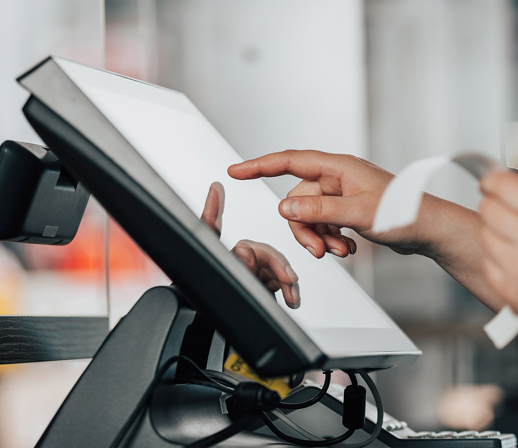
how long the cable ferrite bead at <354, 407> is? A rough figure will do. 0.03 m
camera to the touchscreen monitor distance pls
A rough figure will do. 0.52 m
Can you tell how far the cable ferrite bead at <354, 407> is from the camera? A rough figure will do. 0.62 m
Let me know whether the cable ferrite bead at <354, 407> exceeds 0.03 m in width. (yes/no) no
